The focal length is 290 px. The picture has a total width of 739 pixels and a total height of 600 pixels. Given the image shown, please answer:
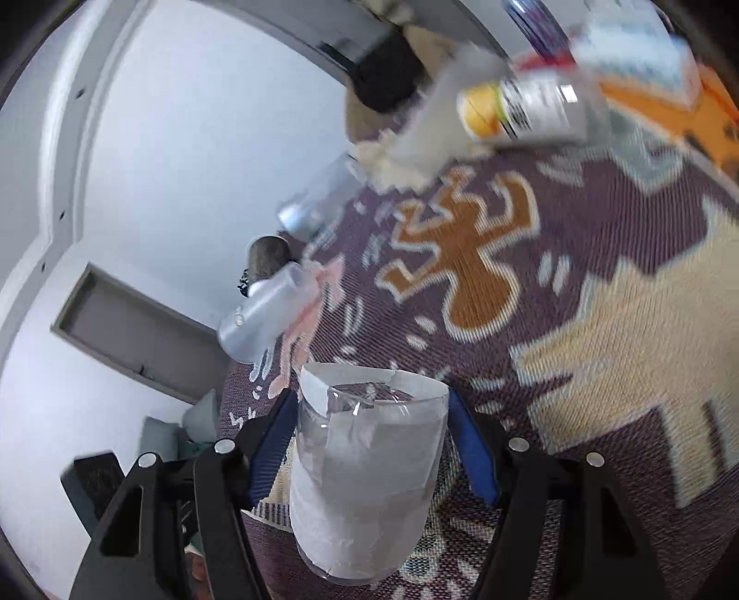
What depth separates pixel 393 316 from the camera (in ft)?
0.776

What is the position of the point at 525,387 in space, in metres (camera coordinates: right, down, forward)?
(0.082, 0.038, 0.131)

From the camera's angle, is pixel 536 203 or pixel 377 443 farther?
pixel 536 203

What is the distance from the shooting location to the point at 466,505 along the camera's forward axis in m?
0.122

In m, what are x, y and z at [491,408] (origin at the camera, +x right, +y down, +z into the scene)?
(0.067, 0.051, 0.141)

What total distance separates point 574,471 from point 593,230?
5.61 inches

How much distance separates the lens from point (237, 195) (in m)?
1.677

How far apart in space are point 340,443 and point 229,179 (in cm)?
199.6

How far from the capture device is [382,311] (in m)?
0.250

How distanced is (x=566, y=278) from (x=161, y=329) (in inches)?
115.34

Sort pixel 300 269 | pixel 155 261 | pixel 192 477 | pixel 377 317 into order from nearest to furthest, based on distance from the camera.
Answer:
pixel 192 477 < pixel 377 317 < pixel 300 269 < pixel 155 261

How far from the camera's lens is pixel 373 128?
84.3cm

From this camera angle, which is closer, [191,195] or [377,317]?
[377,317]

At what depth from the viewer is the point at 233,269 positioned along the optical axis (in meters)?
2.181

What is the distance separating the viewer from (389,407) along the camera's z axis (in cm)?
9.6

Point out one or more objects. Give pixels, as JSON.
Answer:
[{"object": "clear cup", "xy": [365, 476]}]

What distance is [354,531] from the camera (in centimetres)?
8.3

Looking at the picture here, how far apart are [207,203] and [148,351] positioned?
1.450 m
